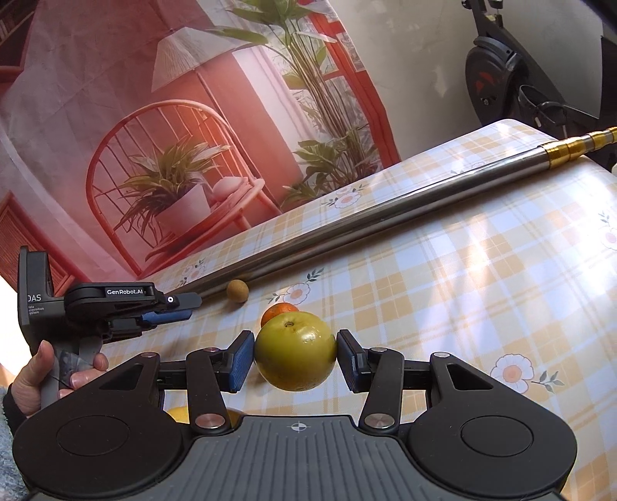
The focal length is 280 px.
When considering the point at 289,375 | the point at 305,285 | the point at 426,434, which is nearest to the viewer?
the point at 426,434

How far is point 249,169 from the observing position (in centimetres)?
77.8

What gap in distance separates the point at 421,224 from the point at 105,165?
71.0cm

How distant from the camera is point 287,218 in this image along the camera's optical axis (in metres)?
0.47

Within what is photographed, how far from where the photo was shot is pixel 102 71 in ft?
1.53

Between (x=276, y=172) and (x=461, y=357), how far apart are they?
0.76 metres

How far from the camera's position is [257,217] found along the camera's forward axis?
2.753 ft

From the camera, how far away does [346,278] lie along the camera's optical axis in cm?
29.9

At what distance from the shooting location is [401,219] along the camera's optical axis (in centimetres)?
30.3

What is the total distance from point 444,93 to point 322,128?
865 mm

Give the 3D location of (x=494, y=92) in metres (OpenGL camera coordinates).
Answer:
(0.796, 0.708, -0.776)

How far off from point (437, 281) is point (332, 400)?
0.14 meters

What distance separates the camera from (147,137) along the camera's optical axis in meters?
0.60

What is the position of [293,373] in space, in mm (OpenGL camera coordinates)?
(-1, -44, -116)

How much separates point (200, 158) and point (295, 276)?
0.53 meters

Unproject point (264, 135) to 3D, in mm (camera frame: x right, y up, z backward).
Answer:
(-87, 381, -756)

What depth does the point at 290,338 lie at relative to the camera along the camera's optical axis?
118 millimetres

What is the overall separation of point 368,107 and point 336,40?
267mm

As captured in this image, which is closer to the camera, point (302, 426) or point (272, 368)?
point (302, 426)

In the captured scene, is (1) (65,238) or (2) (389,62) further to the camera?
(2) (389,62)

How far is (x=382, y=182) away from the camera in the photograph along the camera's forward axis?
1.327 feet

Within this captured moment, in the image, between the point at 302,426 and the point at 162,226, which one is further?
the point at 162,226

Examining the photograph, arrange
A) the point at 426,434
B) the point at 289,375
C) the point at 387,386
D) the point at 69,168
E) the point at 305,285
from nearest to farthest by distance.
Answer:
the point at 426,434 → the point at 387,386 → the point at 289,375 → the point at 305,285 → the point at 69,168
